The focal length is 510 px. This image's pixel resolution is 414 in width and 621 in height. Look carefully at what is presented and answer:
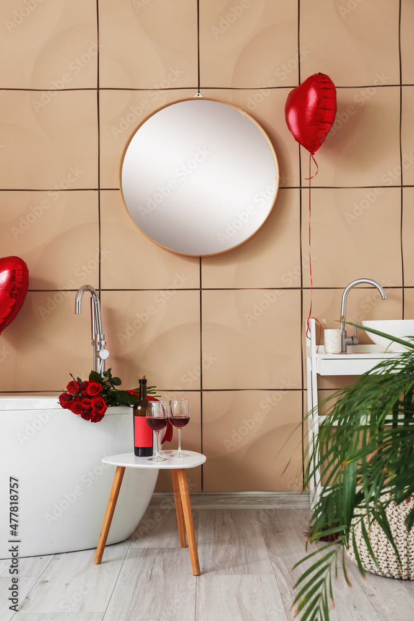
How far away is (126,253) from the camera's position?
8.21 feet

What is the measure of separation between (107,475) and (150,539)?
367 mm

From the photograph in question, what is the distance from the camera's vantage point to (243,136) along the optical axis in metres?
2.46

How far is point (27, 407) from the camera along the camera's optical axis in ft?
6.78

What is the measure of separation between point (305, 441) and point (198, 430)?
0.53 meters

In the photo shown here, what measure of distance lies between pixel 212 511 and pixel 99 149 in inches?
73.0

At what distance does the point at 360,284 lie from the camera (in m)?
2.49

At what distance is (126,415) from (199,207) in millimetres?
1063

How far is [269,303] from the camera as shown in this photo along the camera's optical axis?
8.20 feet

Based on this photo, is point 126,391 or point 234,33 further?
point 234,33

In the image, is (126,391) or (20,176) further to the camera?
(20,176)

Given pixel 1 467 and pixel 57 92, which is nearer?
pixel 1 467

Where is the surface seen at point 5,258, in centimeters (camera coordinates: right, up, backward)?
(-94, 24, -235)

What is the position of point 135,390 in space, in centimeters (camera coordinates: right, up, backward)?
(-31, -34, -217)

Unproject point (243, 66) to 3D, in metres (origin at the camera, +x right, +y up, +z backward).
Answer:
(0.18, 1.20, -2.49)

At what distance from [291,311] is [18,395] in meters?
1.40

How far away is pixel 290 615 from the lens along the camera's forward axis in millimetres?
1507

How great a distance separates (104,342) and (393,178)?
5.30 feet

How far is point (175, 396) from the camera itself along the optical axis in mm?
2480

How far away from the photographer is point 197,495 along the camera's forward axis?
2467 mm

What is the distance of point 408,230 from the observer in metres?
2.50
